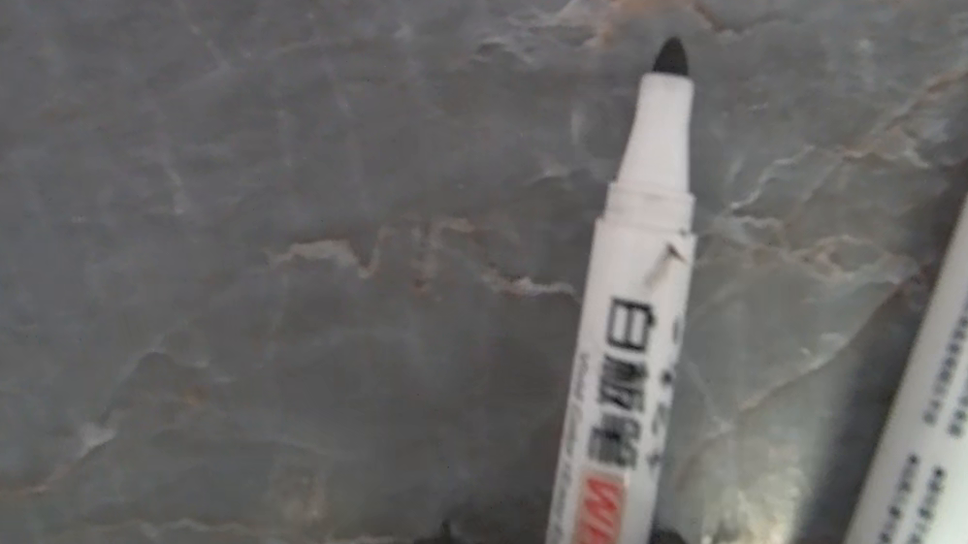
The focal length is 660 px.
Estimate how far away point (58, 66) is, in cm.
9.6
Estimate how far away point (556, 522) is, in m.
0.09
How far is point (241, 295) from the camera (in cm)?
9.7
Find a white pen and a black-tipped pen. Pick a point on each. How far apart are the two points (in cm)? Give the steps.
White pen: pixel (639, 272), depth ≈ 8.6 cm
Black-tipped pen: pixel (671, 62), depth ≈ 9.5 cm
Gap across the image ≈ 2.8 cm
Depth gap = 9.5 − 8.6 = 0.9 cm
Straight-line distance = √(gap across the image² + depth gap²) = √(2.8² + 0.9²) = 2.9 cm
